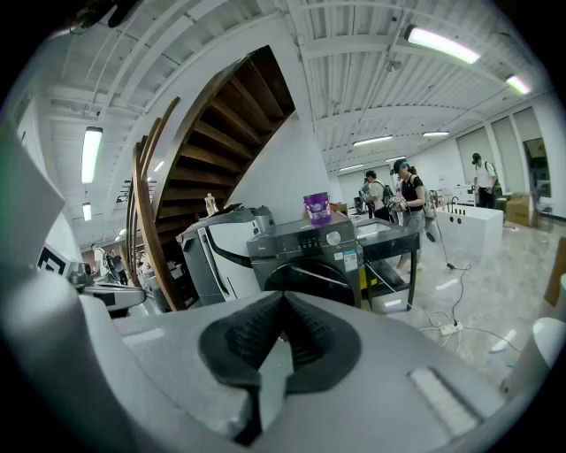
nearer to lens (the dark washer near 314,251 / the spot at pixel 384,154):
The dark washer near 314,251.
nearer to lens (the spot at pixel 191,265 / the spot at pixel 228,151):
The spot at pixel 191,265.
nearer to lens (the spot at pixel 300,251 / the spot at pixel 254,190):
The spot at pixel 300,251.
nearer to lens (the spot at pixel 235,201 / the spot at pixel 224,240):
The spot at pixel 224,240.
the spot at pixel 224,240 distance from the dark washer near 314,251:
2.2 ft.
